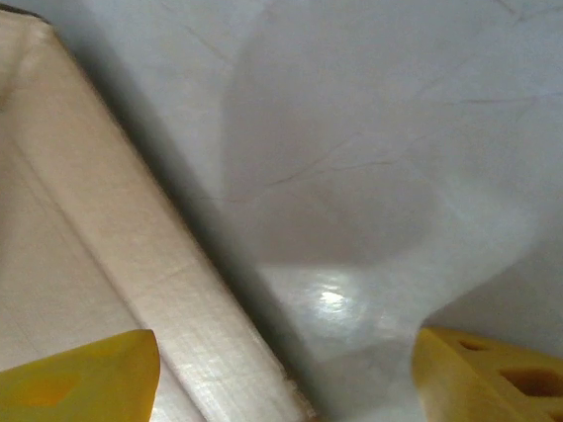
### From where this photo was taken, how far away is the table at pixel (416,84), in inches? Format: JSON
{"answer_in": 2.9}

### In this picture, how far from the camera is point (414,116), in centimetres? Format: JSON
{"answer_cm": 7.6}

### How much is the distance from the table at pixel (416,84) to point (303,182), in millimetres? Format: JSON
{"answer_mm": 32}

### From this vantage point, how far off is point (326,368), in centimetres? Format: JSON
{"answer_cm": 10.8}

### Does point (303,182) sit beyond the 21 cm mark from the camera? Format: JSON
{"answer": false}

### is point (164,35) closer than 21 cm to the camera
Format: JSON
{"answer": true}

